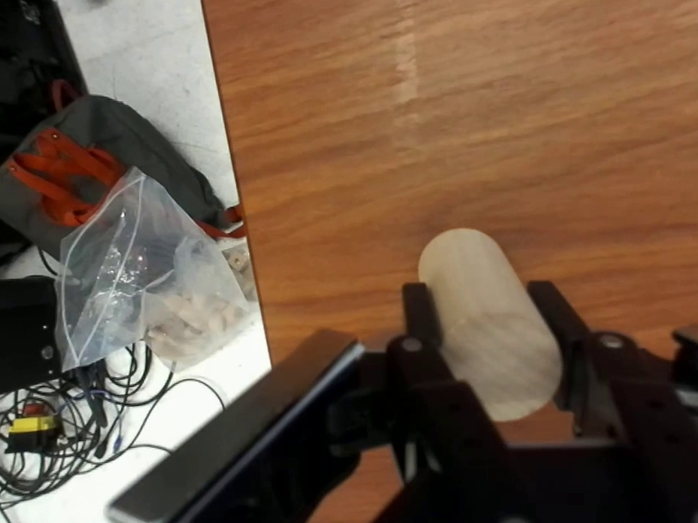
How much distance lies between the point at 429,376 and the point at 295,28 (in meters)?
0.164

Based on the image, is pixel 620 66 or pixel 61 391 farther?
pixel 61 391

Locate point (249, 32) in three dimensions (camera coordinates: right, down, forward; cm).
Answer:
(-4.0, -9.3, 22.8)

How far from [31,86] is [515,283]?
1.140 meters

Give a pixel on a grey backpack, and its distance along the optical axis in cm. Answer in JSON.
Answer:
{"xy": [137, 139], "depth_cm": 103.5}

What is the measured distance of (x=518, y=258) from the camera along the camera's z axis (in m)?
0.198

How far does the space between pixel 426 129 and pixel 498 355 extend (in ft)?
0.337

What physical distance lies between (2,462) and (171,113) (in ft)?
3.161

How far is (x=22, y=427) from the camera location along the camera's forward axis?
1.284m

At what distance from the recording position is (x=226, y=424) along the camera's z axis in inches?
3.98

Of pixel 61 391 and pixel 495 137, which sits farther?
pixel 61 391

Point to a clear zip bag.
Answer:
[144,273]

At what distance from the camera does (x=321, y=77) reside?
0.218 meters

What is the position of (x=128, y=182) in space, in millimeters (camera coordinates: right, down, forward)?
(-309, -112, 807)

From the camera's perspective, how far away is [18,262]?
1.329 m

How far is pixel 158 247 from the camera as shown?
2.799ft

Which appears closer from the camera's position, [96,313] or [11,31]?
[96,313]

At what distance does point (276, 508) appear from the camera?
8.8cm

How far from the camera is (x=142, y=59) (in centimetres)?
111.4
